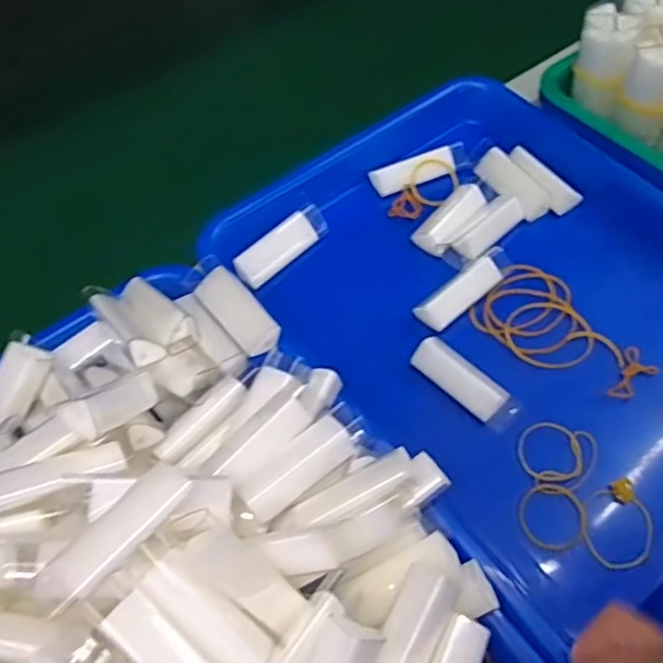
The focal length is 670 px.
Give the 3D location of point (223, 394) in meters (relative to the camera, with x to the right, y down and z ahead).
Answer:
(-0.055, 0.033, 0.344)

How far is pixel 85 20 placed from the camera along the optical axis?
1734mm

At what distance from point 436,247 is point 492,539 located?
0.588ft

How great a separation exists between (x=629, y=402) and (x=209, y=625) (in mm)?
246

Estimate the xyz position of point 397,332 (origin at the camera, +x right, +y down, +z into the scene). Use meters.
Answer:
(0.039, 0.001, 0.393)

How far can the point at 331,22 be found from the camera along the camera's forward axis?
72.2cm

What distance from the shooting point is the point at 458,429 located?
1.170 feet

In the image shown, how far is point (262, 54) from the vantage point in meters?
0.754

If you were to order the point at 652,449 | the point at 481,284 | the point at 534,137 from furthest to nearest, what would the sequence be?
the point at 534,137, the point at 481,284, the point at 652,449

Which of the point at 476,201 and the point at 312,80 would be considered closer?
the point at 476,201

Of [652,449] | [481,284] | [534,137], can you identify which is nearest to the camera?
[652,449]

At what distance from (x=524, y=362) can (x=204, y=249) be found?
20.0 cm

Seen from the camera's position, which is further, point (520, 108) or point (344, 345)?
point (520, 108)

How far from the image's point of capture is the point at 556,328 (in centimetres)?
38.7

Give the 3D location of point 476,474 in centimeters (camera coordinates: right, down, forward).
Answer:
(7.6, 7.5, 34.4)

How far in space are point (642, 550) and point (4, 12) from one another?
185.2cm

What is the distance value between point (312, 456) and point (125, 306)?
14.7cm

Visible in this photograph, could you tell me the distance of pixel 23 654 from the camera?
0.764ft

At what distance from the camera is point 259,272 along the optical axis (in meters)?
0.413

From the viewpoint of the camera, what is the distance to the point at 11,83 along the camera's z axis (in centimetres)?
184.1

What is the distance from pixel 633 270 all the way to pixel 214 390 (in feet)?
0.881

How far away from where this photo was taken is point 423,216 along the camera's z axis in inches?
17.12

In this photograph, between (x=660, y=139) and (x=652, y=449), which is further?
(x=660, y=139)
